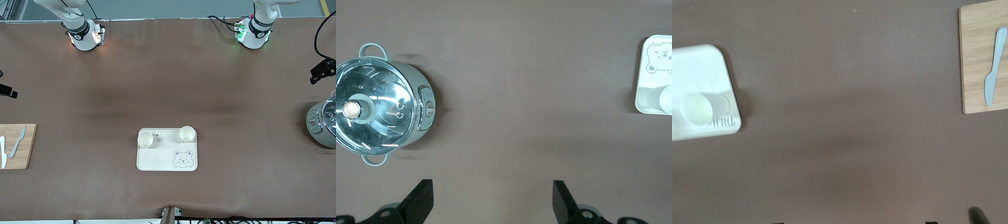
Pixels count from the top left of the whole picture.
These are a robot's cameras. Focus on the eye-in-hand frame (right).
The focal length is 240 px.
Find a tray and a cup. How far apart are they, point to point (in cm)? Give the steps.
Tray: pixel (703, 70), depth ≈ 59.3 cm
Cup: pixel (697, 107), depth ≈ 54.0 cm
Gap across the image ≈ 10.3 cm
Depth gap = 59.3 - 54.0 = 5.3 cm
Straight-line distance = √(gap across the image² + depth gap²) = √(10.3² + 5.3²) = 11.6 cm
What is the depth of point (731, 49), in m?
0.579
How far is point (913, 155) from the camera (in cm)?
63.0
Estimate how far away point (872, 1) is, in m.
0.534
